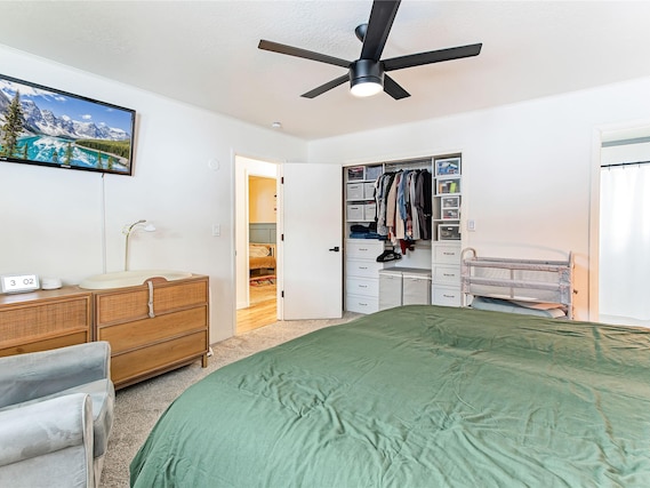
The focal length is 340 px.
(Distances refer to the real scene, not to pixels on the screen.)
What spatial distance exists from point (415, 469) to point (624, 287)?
442cm

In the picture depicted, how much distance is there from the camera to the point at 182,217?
3.25m

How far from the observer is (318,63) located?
7.77 ft

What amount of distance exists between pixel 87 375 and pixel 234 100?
7.99 ft

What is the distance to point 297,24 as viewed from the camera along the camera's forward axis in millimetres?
1950

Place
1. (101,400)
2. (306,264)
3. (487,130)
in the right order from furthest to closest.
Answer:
1. (306,264)
2. (487,130)
3. (101,400)

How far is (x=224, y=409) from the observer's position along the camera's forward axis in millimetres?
990

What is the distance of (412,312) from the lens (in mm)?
1945

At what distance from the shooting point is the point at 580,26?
1.91m

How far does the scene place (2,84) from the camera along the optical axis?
2.16 metres

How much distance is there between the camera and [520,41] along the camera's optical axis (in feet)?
6.82

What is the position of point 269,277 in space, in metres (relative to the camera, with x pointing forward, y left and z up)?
(7.18, 1.17, -0.70)

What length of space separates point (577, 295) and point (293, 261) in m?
3.00

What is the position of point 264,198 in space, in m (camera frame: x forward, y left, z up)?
(8.07, 1.42, 1.09)

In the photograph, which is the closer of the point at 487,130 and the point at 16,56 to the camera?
the point at 16,56

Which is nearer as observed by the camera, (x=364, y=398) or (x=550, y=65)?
(x=364, y=398)

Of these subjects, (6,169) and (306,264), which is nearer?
(6,169)

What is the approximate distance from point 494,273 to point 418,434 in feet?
9.07

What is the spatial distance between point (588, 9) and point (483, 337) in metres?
1.84

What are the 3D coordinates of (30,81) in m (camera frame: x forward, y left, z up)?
(2.33, 1.96, 1.08)

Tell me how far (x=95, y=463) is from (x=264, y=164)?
14.4 ft

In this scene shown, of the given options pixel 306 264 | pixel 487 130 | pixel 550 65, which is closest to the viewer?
pixel 550 65

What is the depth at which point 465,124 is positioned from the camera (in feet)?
11.4
